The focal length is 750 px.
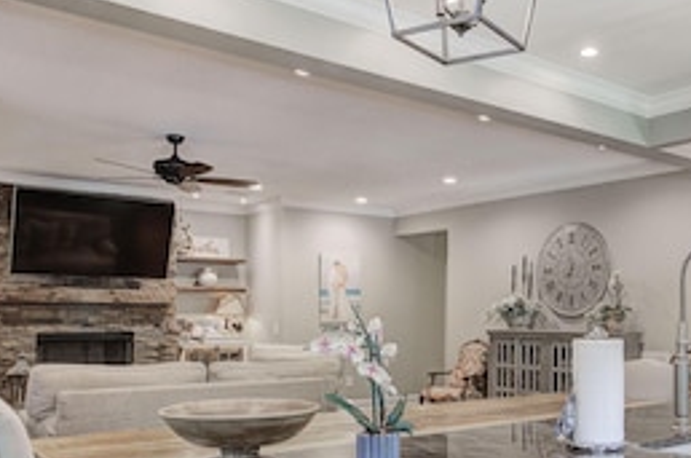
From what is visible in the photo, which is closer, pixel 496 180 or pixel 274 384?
pixel 274 384

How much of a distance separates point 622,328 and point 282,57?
447 centimetres

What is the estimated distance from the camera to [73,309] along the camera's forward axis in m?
8.59

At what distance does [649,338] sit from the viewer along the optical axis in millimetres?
6493

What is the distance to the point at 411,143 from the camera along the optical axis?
6374mm

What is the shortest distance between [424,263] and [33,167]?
4.83 m

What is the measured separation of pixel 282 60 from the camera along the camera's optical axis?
3.59 meters

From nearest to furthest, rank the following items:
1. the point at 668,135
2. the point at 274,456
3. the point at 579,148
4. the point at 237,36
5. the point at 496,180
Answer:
the point at 274,456
the point at 237,36
the point at 668,135
the point at 579,148
the point at 496,180

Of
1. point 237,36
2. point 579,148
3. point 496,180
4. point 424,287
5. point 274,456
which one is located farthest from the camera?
point 424,287

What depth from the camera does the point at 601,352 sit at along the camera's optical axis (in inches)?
78.7

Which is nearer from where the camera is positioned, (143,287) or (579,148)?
(579,148)

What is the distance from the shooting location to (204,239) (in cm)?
983

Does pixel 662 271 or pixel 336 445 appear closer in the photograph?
pixel 336 445

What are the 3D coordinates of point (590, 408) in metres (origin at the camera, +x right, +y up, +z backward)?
(0.70, -0.51, -2.03)

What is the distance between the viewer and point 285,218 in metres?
9.42

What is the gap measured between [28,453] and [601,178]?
597 centimetres

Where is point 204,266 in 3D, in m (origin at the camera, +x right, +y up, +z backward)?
(-1.65, -0.52, -9.80)

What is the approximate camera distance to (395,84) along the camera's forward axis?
388 centimetres

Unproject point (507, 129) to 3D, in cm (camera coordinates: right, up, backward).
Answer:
(127, 74, -575)

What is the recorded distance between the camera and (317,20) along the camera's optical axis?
3.61m

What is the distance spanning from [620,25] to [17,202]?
642cm

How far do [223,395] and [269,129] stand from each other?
2.25 m

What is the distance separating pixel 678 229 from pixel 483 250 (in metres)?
2.58
